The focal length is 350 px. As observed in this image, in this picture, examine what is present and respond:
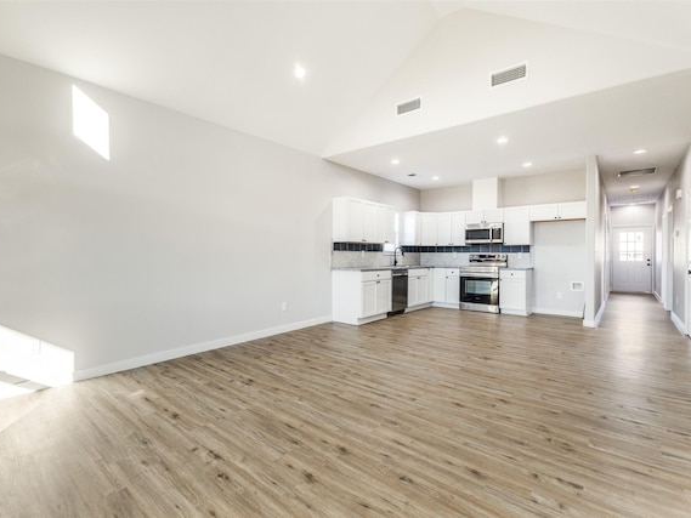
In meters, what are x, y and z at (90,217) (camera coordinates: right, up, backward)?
(-2.46, 0.40, -3.26)

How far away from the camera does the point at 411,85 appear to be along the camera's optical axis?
462 cm

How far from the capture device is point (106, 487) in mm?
1739

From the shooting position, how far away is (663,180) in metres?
7.51

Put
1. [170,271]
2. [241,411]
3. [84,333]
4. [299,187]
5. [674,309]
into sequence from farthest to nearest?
[674,309] → [299,187] → [170,271] → [84,333] → [241,411]

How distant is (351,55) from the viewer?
4135mm

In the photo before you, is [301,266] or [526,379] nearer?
[526,379]

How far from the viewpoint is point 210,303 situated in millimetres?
4281

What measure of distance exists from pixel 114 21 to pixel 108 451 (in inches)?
129

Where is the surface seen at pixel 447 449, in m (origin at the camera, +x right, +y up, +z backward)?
(0.61, -1.15, -2.14)

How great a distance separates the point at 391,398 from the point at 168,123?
371 centimetres

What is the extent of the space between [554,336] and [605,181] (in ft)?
15.3

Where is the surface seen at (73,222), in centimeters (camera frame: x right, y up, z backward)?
(-254, 34, -315)

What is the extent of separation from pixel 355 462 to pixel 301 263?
148 inches

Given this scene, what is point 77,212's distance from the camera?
3.18 meters

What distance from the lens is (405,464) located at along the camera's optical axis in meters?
1.98

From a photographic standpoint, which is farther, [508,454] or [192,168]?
[192,168]

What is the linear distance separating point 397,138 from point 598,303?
5162 mm

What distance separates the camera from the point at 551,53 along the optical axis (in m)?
3.62

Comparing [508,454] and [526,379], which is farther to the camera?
[526,379]

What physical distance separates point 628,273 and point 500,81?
35.1 feet

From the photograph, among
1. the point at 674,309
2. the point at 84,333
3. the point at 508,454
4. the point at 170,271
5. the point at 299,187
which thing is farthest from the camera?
the point at 674,309

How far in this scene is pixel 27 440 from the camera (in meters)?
2.17
